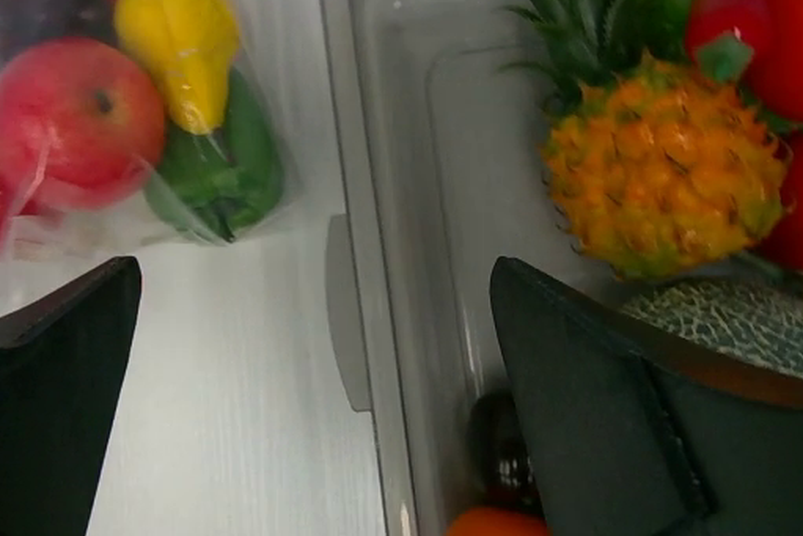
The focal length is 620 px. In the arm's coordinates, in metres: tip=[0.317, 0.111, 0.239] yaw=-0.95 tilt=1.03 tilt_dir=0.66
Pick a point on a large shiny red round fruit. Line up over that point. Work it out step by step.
Large shiny red round fruit: pixel (791, 245)
Spot straight below the gripper: (339, 282)
Offset right in the image ≈ 0.229 m
Offset up in the image ≈ 0.016 m
Image right, in the arm's axes = (cos(yaw), sin(yaw)) = (cos(-0.95), sin(-0.95)) = (0.582, -0.813)
Image up, in the arm's axes = (-sin(yaw), cos(yaw)) = (0.813, 0.582)
Move = offset right × image right + offset up × image up = 0.229 × (0.582, -0.813) + 0.016 × (0.813, 0.582) = (0.146, -0.177) m
Goal = tip + move = (0.317, 0.111) + (0.146, -0.177) = (0.463, -0.066) m
Distance to move = √(0.146² + (-0.177)²) = 0.229 m
Lined up before the move (within 0.02 m)? 0.229 ≥ 0.02, so no
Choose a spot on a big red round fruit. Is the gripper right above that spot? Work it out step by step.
Big red round fruit: pixel (74, 117)
Spot straight below the gripper: (339, 282)
Offset right in the image ≈ -0.107 m
Offset up in the image ≈ 0.069 m
Image right, in the arm's axes = (cos(yaw), sin(yaw)) = (cos(-0.95), sin(-0.95)) = (0.582, -0.813)
Image up, in the arm's axes = (-sin(yaw), cos(yaw)) = (0.813, 0.582)
Move = offset right × image right + offset up × image up = -0.107 × (0.582, -0.813) + 0.069 × (0.813, 0.582) = (-0.006, 0.127) m
Goal = tip + move = (0.317, 0.111) + (-0.006, 0.127) = (0.311, 0.238) m
Distance to move = √((-0.006)² + 0.127²) = 0.127 m
Lined up (within 0.02 m)? 0.127 ≥ 0.02, so no
